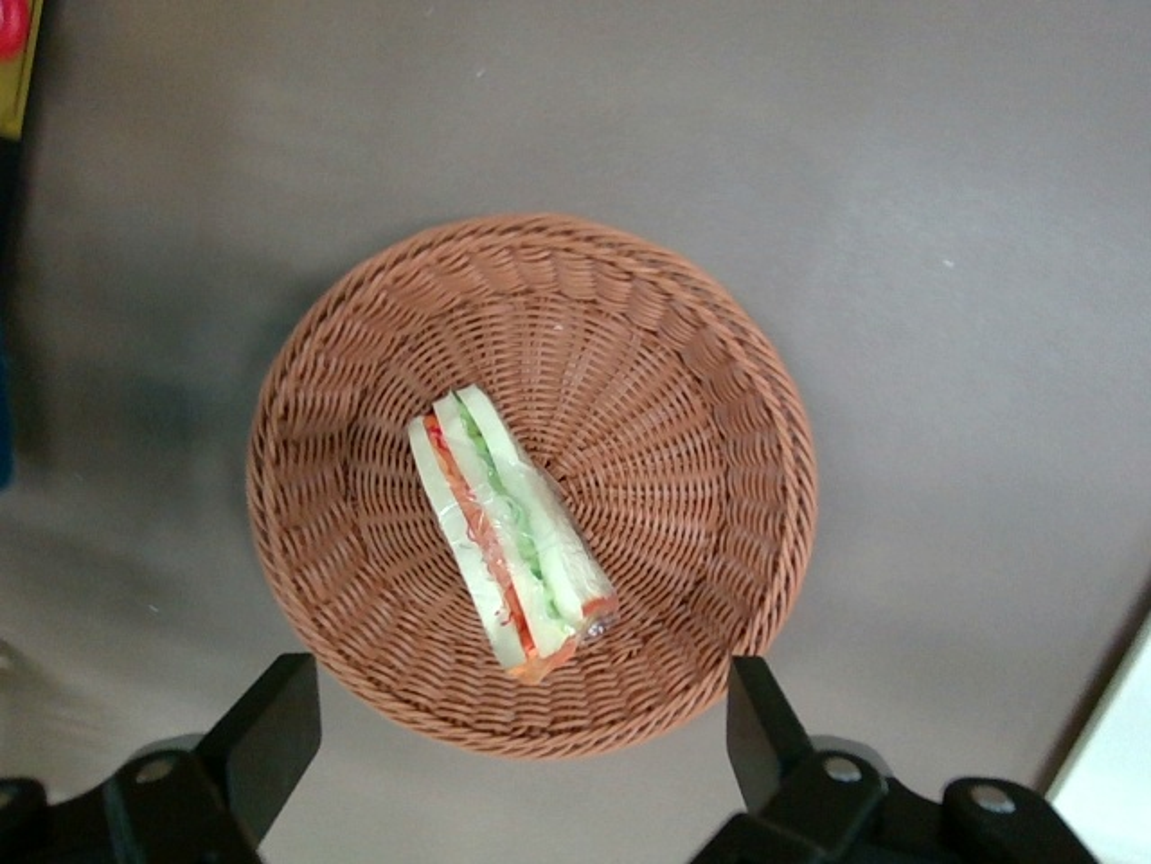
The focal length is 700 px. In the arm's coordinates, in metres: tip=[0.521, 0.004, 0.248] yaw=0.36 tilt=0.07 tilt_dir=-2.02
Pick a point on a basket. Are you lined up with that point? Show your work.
Basket: pixel (641, 387)
Going straight down, the gripper lands at: (576, 447)
Gap right in the picture ≈ 0.035 m
Gap up in the picture ≈ 0.034 m
Picture right, in the arm's axes = (cos(yaw), sin(yaw)) = (cos(0.36), sin(0.36)) = (0.936, 0.352)
Picture up, in the arm's axes = (-sin(yaw), cos(yaw)) = (-0.352, 0.936)
Move = gap right * picture right + gap up * picture up = 0.035 * (0.936, 0.352) + 0.034 * (-0.352, 0.936) = (0.021, 0.044) m
Goal = tip + move = (0.521, 0.004) + (0.021, 0.044) = (0.542, 0.048) m
Length of the move = sqrt(0.021^2 + 0.044^2) = 0.049 m
Lined up (within 0.02 m)? 0.049 >= 0.02, so no
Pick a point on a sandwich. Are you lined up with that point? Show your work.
Sandwich: pixel (542, 593)
Going straight down, the gripper lands at: (576, 447)
Gap right in the picture ≈ -0.011 m
Gap up in the picture ≈ -0.043 m
Picture right, in the arm's axes = (cos(yaw), sin(yaw)) = (cos(0.36), sin(0.36)) = (0.936, 0.352)
Picture up, in the arm's axes = (-sin(yaw), cos(yaw)) = (-0.352, 0.936)
Move = gap right * picture right + gap up * picture up = -0.011 * (0.936, 0.352) + (-0.043) * (-0.352, 0.936) = (0.005, -0.044) m
Goal = tip + move = (0.521, 0.004) + (0.005, -0.044) = (0.526, -0.040) m
Length of the move = sqrt(0.005^2 + (-0.044)^2) = 0.044 m
Lined up (within 0.02 m)? 0.044 >= 0.02, so no
